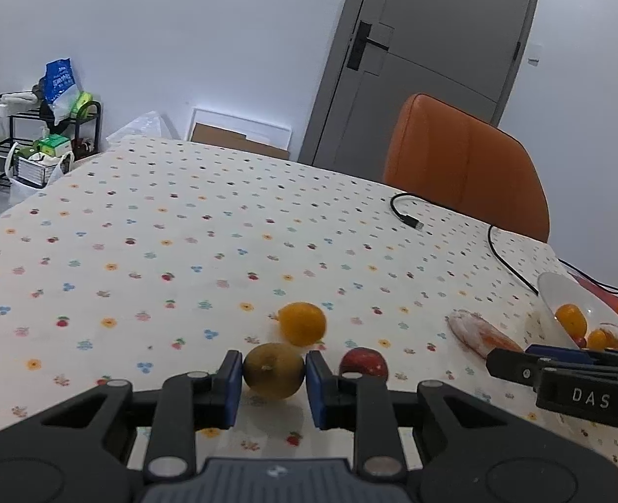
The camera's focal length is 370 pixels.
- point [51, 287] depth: 17.3 cm
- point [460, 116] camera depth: 67.8 cm
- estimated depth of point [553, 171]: 117.8 cm
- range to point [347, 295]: 25.9 cm
